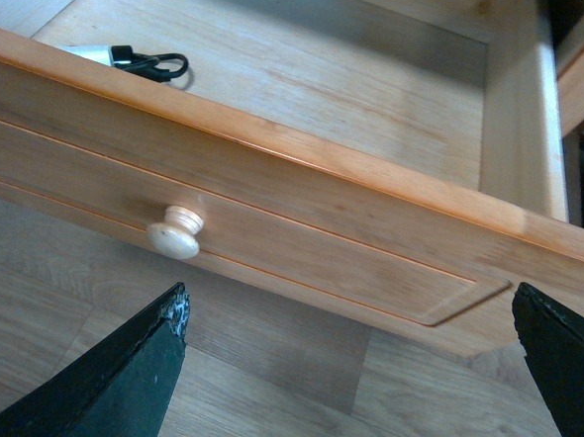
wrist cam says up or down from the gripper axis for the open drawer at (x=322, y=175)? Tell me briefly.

Move the hand up.

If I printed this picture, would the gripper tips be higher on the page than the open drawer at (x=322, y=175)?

No.

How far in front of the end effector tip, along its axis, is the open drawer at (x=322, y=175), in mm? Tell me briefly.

Still 46 mm.

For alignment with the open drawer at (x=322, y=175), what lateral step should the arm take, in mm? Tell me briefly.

From here, 5 mm left.

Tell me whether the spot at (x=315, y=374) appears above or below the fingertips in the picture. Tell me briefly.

In the picture, the spot at (x=315, y=374) is below the fingertips.

